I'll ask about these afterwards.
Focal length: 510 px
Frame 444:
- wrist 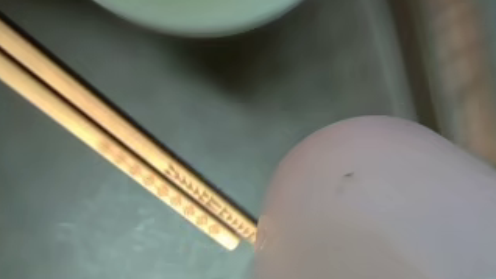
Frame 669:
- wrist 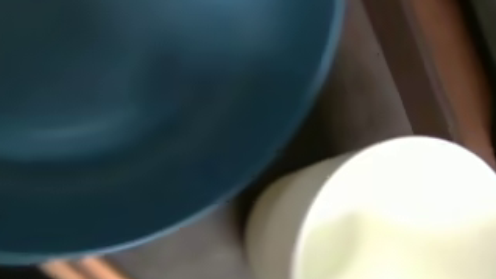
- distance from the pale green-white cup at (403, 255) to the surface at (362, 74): 9.0 cm
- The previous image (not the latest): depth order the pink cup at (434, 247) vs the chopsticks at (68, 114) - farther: the chopsticks
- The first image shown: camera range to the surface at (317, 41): 20.4 cm
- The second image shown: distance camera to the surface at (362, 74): 24.0 cm
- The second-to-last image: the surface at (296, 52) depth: 20.3 cm
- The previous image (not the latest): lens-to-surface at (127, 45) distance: 18.4 cm
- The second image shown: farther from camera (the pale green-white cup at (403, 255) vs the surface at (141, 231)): the pale green-white cup at (403, 255)
